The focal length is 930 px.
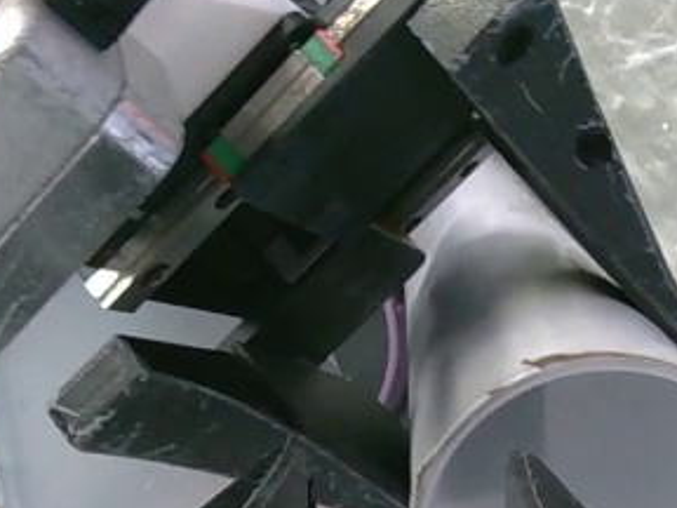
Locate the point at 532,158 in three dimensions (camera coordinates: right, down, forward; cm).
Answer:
(3.6, -1.7, 17.0)

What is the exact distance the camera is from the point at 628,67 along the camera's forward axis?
513 mm

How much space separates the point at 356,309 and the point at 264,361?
3.0 centimetres

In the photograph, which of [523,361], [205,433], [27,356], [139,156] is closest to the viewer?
[139,156]

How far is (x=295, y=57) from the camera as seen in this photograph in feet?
0.521

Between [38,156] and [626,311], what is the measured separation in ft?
0.388

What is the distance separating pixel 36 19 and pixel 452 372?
0.101 metres

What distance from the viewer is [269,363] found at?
0.693 feet

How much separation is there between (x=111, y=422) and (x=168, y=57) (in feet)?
0.206

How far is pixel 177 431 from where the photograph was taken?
6.93 inches

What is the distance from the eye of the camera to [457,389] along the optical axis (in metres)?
0.167

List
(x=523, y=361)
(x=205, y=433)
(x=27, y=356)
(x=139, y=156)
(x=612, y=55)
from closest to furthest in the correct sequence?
(x=139, y=156), (x=523, y=361), (x=205, y=433), (x=612, y=55), (x=27, y=356)

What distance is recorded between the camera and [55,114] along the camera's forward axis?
4.21 inches

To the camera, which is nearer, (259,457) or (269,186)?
(269,186)

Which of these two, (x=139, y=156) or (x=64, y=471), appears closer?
(x=139, y=156)

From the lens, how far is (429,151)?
0.625 feet

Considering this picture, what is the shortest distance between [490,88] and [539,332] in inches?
1.77

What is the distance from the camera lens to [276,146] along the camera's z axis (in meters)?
0.159

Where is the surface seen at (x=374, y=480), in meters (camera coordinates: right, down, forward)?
(0.008, 0.050, 0.200)

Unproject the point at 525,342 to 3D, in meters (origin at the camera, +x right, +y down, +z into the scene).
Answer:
(0.034, 0.016, 0.166)

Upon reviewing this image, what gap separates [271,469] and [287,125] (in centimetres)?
5.8

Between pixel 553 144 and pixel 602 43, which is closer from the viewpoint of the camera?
pixel 553 144

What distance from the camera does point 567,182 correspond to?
17.7cm
